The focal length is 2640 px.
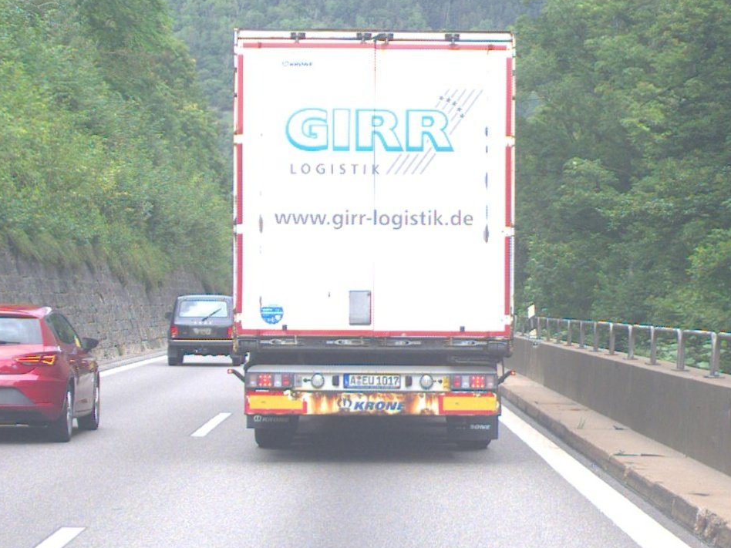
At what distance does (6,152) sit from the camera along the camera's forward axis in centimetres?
4961

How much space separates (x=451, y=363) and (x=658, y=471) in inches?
226

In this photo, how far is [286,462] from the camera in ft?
78.4

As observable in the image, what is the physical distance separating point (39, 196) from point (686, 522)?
34.7 meters

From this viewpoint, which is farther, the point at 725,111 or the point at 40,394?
the point at 725,111

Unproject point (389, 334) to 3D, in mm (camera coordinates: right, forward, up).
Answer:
(209, 23328, -529)

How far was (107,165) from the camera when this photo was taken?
65.6m

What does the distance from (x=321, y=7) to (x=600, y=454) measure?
5.32 metres

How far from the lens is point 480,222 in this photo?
23283mm

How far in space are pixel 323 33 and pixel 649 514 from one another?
21.2 feet

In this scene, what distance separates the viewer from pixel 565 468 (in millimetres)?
23518

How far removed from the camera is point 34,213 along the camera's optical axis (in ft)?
165

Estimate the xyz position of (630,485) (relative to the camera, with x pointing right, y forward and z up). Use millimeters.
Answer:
(2144, 21310, -1696)

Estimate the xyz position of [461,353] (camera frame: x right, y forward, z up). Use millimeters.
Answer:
(861, 23620, -703)

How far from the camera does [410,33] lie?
911 inches

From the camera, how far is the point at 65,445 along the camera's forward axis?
1021 inches

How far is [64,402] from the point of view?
86.2ft

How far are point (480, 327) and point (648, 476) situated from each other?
2190 millimetres

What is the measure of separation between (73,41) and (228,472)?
5595cm
